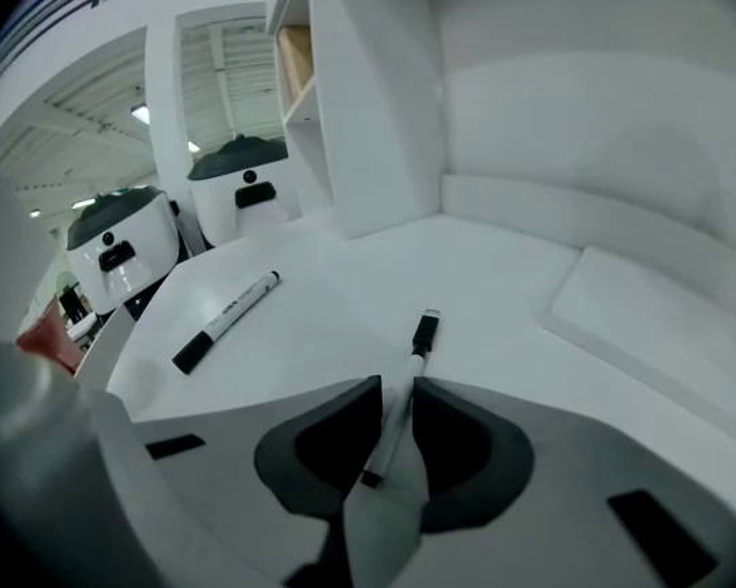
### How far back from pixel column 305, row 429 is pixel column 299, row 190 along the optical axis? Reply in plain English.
Subtracting the depth of pixel column 305, row 429 from that of pixel column 299, row 190 gives 45.3 cm.

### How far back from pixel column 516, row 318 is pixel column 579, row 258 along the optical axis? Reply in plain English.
Subtracting the depth of pixel column 516, row 318 from that of pixel column 579, row 258 gives 4.5 cm.

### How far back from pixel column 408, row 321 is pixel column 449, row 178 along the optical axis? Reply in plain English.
Subtracting the depth of pixel column 408, row 321 from that of pixel column 449, row 178 gives 18.4 cm.

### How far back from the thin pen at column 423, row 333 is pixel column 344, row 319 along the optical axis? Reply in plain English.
Subtracting the depth of the thin pen at column 423, row 333 from that of pixel column 344, row 319 gives 3.9 cm.

